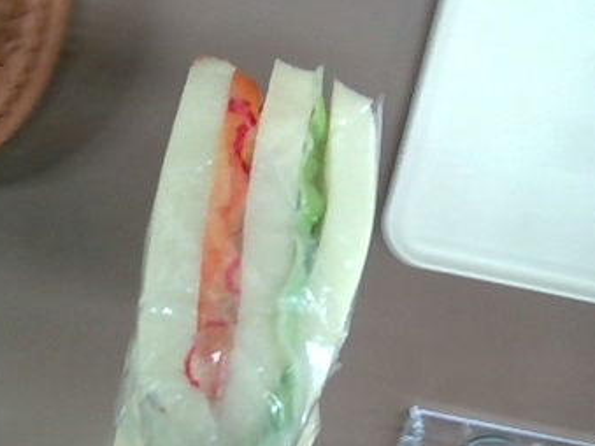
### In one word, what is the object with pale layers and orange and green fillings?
Sandwich

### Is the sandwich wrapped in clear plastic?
Yes, the sandwich is in clear plastic wrap.

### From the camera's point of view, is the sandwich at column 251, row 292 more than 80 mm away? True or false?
True.

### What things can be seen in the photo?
A wrapped sandwich, a white tray, part of a woven basket, and the corner of a clear object.

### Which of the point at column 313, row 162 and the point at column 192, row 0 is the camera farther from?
The point at column 192, row 0.

